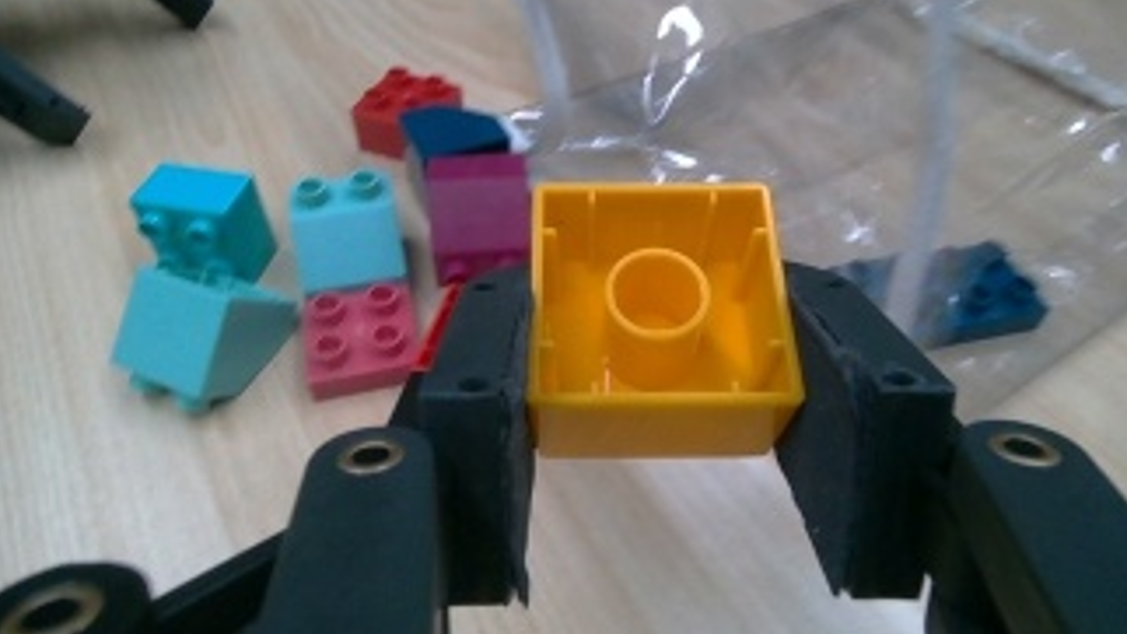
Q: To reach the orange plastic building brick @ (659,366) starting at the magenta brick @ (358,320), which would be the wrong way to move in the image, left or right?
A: left
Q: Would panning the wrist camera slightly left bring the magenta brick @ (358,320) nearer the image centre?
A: yes
